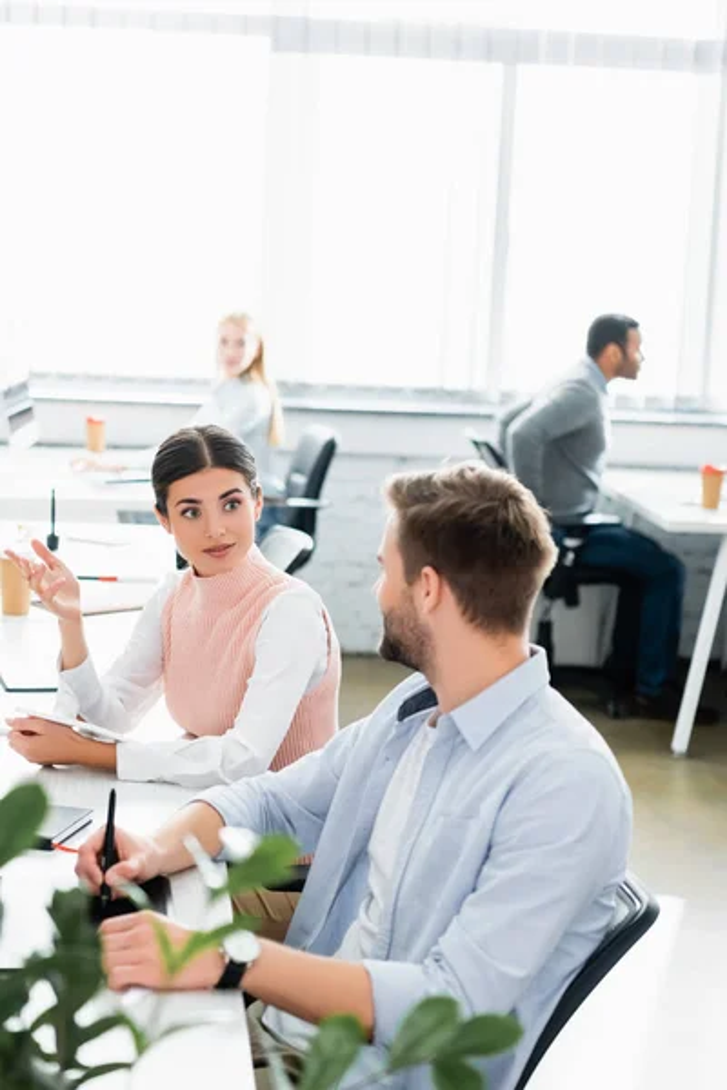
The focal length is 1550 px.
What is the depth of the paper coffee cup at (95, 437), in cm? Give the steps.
Opposite edges: (94, 417), (95, 454)
Actual size ~ 13.0 cm
Size in pixels = sqrt((95 - 94)**2 + (454 - 417)**2) = 37 px
Distance from the camera = focal length * actual size / size in pixels = 1550 * 13.0 / 37 = 544.6 cm
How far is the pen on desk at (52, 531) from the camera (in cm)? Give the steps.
Opposite edges: (52, 488), (52, 552)
Actual size ~ 16.2 cm
Size in pixels = 552 - 488 = 64 px
Distance from the camera = focal length * actual size / size in pixels = 1550 * 16.2 / 64 = 392.3 cm
